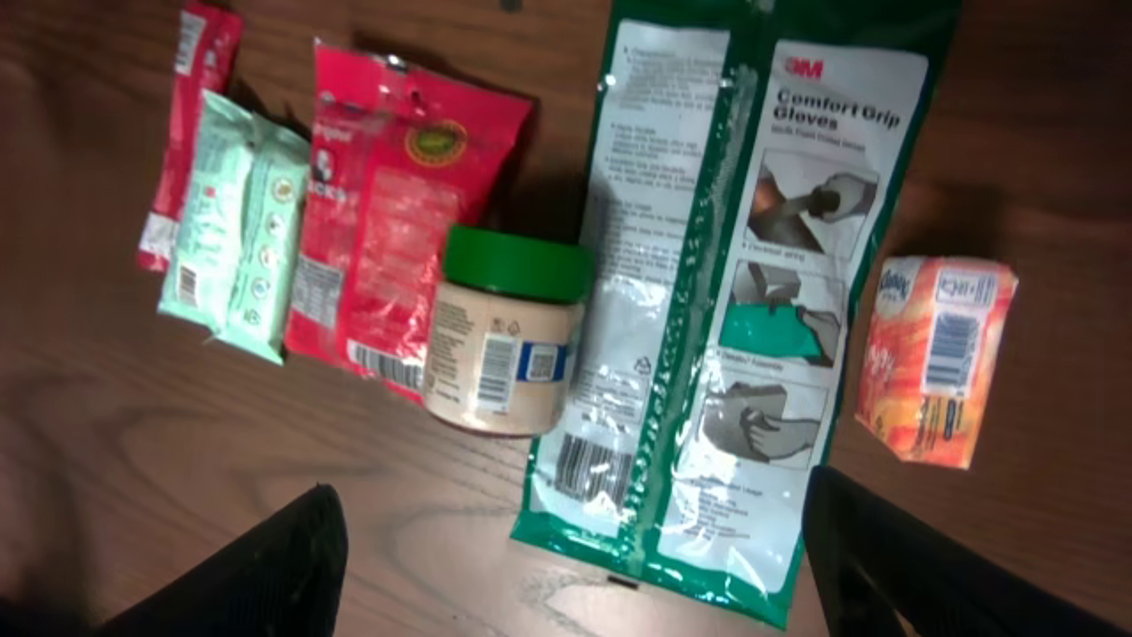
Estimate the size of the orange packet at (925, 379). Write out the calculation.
Physical size ≈ 7.4 cm
Edge pixels: (907, 461), (953, 259)
Size in pixels = √((953 − 907)² + (461 − 259)²) = 207 px
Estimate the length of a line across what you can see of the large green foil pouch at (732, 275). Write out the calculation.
Physical size ≈ 12.6 cm
Edge pixels: (582, 233), (855, 310)
Size in pixels = √((855 − 582)² + (310 − 233)²) = 284 px
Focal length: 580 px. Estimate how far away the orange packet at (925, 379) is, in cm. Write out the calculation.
Distance = focal length × physical size / size in pixels = 580 × 7.4 / 207 = 20.7 cm
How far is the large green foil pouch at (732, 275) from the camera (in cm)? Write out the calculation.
Distance = focal length × physical size / size in pixels = 580 × 12.6 / 284 = 25.7 cm
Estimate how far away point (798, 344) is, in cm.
24.6
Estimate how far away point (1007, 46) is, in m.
0.23
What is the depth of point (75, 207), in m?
0.37
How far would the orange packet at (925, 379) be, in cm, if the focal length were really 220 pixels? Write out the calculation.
Distance = focal length × physical size / size in pixels = 220 × 7.4 / 207 = 7.9 cm
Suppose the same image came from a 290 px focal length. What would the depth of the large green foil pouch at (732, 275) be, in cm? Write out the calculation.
Distance = focal length × physical size / size in pixels = 290 × 12.6 / 284 = 12.9 cm
